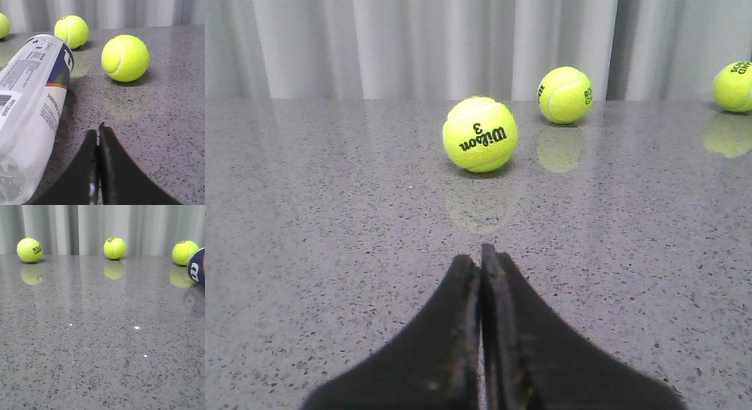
The forward distance from the fingertips along the gripper's pointing direction to the tennis can at (17, 115) is 5.2 cm.
To line the gripper up with the tennis can at (17, 115), it needs to move 5.7 cm left.
